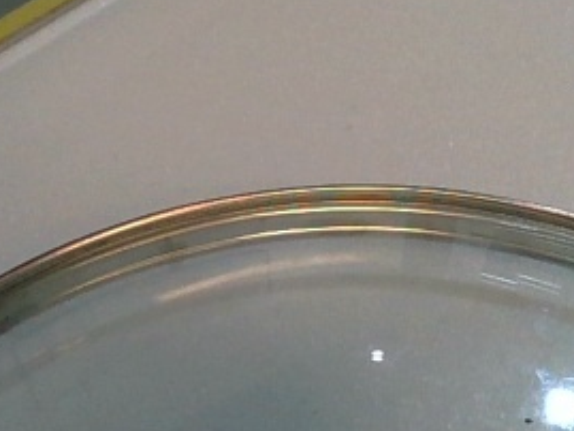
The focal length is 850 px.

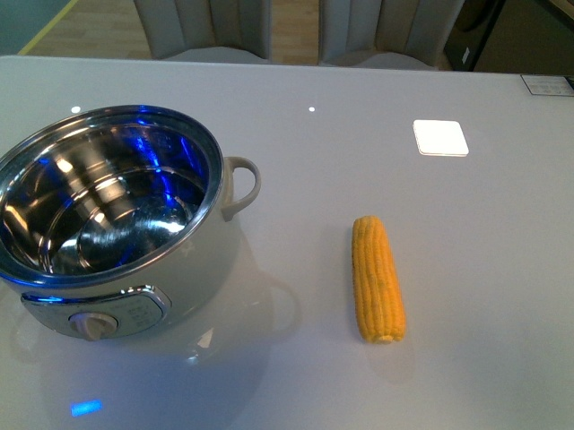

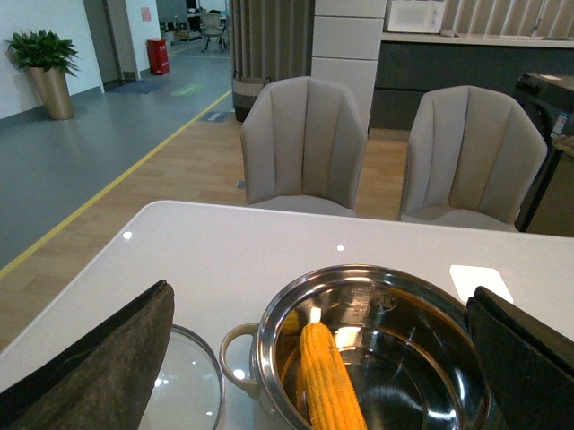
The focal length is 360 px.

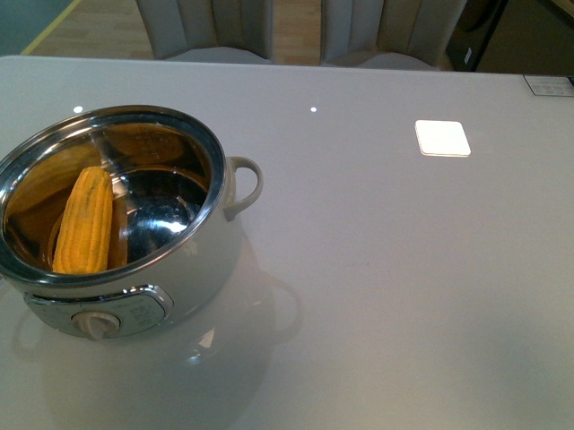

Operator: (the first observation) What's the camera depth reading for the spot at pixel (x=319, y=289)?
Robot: 19.1 cm
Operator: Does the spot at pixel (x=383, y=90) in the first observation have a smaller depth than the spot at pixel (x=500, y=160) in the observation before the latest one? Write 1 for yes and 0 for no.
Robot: 1
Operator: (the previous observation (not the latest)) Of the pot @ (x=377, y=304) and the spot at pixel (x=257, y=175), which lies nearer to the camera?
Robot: The pot @ (x=377, y=304)
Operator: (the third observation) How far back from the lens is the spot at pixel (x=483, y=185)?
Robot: 133.5 cm
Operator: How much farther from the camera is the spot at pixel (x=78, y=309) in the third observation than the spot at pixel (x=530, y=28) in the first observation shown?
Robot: 30.7 cm
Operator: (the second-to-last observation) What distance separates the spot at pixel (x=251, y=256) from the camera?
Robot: 69.9 cm
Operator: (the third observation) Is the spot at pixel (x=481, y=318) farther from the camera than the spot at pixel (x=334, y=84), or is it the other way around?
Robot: The spot at pixel (x=334, y=84)
